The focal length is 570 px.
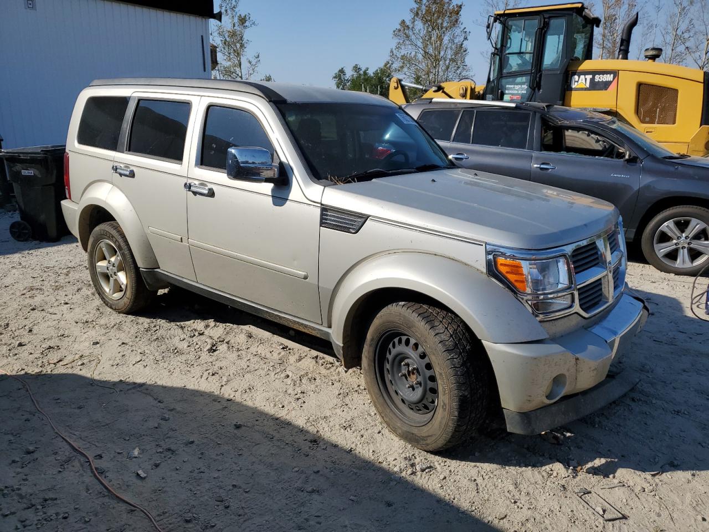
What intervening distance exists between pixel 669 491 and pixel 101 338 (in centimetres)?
428

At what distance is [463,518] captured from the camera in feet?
9.30

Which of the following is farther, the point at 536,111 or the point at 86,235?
the point at 536,111

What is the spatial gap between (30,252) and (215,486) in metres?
5.93

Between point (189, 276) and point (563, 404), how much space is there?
117 inches

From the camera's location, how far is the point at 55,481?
3.04 metres

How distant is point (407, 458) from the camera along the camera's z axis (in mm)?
3299

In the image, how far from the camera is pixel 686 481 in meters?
3.11

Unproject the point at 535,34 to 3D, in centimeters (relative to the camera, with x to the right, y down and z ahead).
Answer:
(355, -455, 1129)

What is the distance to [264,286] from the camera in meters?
4.04

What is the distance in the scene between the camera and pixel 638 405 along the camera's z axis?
384 centimetres

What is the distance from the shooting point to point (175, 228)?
4.54 metres

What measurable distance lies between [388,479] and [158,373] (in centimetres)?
205

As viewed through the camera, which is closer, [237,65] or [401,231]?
[401,231]

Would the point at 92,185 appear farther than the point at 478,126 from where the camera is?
No

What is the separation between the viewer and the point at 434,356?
307cm

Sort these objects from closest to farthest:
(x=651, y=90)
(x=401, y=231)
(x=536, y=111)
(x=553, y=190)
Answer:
(x=401, y=231) < (x=553, y=190) < (x=536, y=111) < (x=651, y=90)

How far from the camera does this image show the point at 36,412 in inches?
146

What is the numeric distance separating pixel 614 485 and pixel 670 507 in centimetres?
27

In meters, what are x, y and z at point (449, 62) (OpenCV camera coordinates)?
(3.91, -8.35, 23.66)

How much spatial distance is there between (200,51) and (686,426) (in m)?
17.9

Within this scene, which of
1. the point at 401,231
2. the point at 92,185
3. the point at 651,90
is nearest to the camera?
the point at 401,231

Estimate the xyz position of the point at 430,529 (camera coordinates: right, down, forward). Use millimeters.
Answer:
(365, 1262, 2754)
